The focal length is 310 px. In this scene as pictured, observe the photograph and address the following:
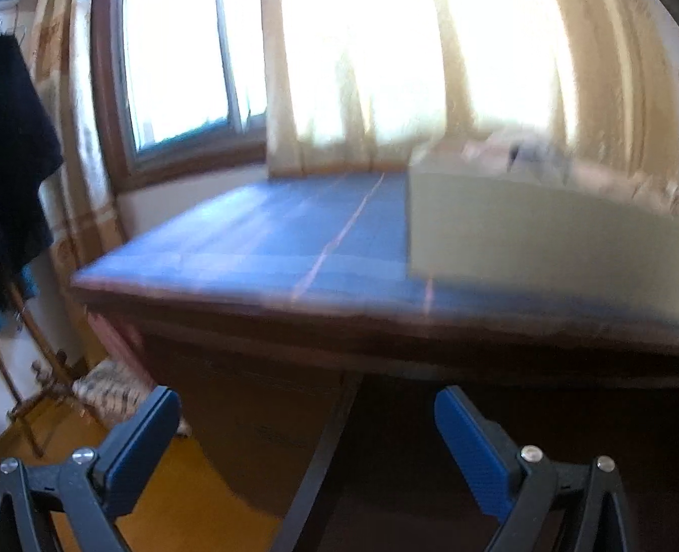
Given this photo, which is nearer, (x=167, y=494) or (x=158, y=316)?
(x=158, y=316)

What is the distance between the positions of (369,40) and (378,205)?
435mm

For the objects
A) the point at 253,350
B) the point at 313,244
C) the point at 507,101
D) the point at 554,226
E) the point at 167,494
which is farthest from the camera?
the point at 167,494

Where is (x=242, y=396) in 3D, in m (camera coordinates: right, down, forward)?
(-0.118, 0.148, 0.345)

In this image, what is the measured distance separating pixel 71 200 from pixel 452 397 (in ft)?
4.49

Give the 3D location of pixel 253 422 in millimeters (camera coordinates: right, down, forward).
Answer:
(-112, 193, 366)

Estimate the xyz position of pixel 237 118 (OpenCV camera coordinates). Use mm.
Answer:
(-294, -483, 814)

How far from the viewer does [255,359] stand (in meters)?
0.30

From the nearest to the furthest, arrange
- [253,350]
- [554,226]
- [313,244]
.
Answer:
[554,226]
[253,350]
[313,244]

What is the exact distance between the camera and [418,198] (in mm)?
196

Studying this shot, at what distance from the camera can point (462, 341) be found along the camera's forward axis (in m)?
0.17

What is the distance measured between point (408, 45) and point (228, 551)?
125.2cm

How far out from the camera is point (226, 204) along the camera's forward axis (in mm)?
546

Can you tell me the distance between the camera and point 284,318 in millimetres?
205

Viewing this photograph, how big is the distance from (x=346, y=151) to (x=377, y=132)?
88mm

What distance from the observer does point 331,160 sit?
2.358 feet

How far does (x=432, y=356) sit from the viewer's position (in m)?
0.19

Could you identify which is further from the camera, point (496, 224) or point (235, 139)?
point (235, 139)

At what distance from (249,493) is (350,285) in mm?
608

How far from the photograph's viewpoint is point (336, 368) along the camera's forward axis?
0.743 feet

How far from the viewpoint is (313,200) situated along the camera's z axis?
489 mm

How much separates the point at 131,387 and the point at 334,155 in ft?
3.04

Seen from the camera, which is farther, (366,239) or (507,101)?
(507,101)
